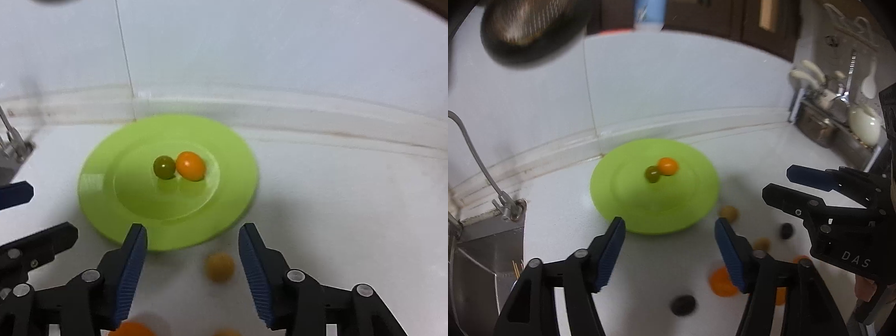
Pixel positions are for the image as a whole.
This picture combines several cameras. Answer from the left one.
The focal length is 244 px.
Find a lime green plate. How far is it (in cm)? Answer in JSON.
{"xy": [98, 192], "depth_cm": 25.7}
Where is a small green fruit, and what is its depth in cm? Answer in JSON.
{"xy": [164, 167], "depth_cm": 27.1}
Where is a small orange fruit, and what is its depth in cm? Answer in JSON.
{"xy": [190, 165], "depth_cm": 24.8}
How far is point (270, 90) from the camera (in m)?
0.341
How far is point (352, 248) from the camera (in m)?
0.205
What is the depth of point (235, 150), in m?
0.296
